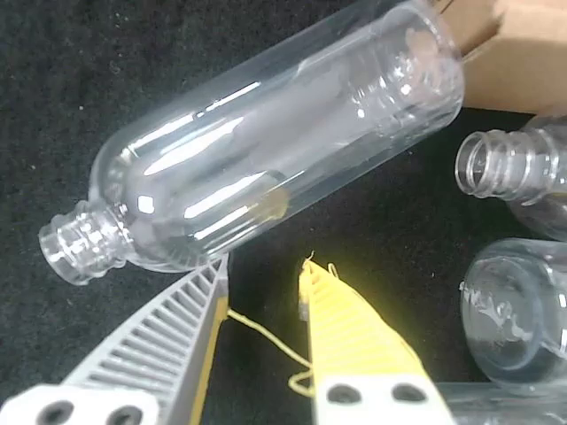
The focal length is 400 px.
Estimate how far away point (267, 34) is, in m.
0.136
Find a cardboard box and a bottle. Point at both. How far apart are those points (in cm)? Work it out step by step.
Cardboard box: at (510, 40), depth ~ 8.5 cm
Bottle: at (207, 172), depth ~ 9.1 cm
Difference in the image plane ~ 7.1 cm
Depth difference = 9.1 - 8.5 = 0.6 cm
Distance = sqrt(difference in the image plane**2 + depth difference**2) = sqrt(7.1**2 + 0.6**2) = 7.1 cm
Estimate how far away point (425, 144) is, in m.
0.136
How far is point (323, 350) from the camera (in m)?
0.092
